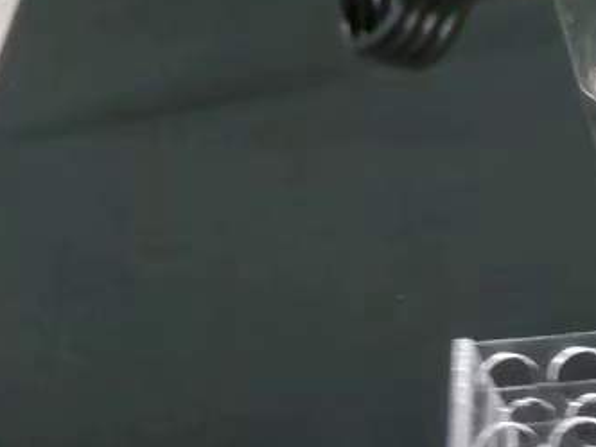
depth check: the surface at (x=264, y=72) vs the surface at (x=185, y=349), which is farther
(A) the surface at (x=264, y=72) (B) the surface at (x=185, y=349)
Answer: (A) the surface at (x=264, y=72)
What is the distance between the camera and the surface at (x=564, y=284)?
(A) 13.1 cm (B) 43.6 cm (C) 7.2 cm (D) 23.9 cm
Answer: (B) 43.6 cm
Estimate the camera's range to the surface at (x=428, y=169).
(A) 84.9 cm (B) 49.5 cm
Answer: (B) 49.5 cm
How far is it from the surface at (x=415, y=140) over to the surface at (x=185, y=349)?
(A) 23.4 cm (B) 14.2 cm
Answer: (B) 14.2 cm
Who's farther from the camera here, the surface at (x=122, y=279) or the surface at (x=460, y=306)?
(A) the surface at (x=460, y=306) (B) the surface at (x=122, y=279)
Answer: (B) the surface at (x=122, y=279)
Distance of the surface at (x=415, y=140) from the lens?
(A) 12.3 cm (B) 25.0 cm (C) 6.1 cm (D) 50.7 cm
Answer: (D) 50.7 cm
